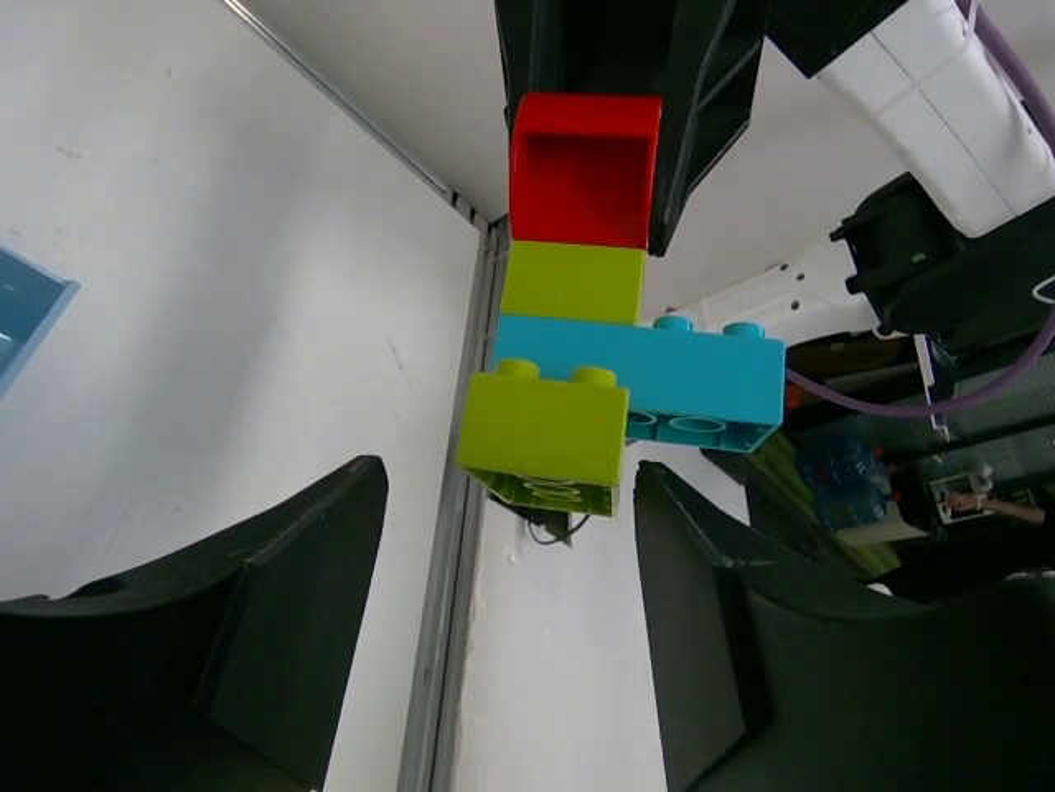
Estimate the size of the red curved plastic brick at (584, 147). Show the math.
Actual span ≈ 3.3 cm
Edge pixels: (578, 244), (588, 95)
Apparent span = √((588 - 578)² + (244 - 95)²) = 149 px
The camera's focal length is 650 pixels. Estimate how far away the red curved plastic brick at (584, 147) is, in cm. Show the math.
Depth = focal length × actual span / apparent span = 650 × 3.3 / 149 = 14.4 cm
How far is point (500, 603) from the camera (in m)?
0.55
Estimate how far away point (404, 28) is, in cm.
61.1
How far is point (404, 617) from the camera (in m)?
0.48
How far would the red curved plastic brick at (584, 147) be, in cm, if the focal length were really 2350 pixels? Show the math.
Depth = focal length × actual span / apparent span = 2350 × 3.3 / 149 = 52.0 cm
